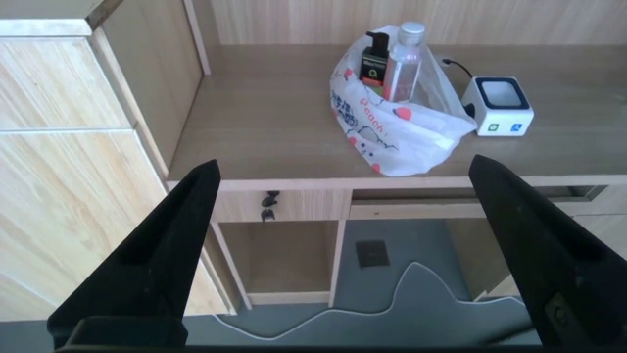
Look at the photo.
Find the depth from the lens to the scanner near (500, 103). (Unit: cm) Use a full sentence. The camera sees the scanner near (500, 103) at a depth of 57.3 centimetres.
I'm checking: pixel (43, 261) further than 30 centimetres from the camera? yes
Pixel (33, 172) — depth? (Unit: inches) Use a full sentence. From the viewpoint of this photo, pixel (33, 172) is 18.9 inches away.
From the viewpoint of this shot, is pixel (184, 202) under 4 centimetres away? no
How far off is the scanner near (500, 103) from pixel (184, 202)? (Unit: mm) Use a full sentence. Measured in 3D, the distance from pixel (184, 202) to the scanner near (500, 103) is 619 millimetres.
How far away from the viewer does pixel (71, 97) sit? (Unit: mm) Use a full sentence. Pixel (71, 97) lies at roughly 392 millimetres from the camera.
